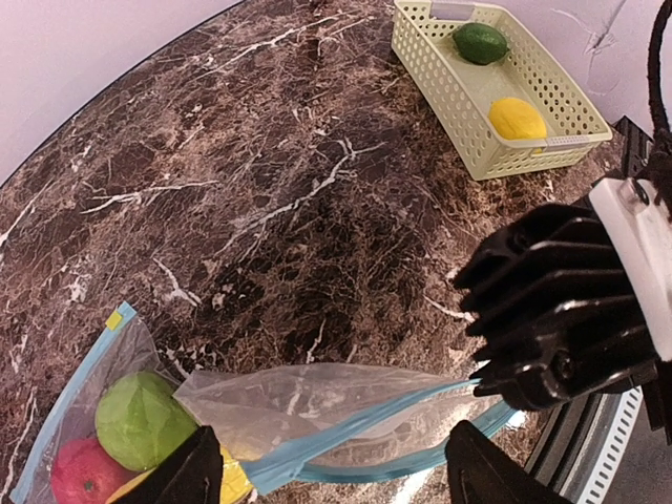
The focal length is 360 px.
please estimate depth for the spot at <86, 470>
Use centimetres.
Approx. 19cm

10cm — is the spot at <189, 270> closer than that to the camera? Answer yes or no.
No

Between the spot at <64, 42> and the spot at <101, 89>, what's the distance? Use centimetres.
Approx. 11cm

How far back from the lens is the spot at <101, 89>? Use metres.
Approx. 0.45m

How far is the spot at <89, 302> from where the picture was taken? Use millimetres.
Approx. 306mm

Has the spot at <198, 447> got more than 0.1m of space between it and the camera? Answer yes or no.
No

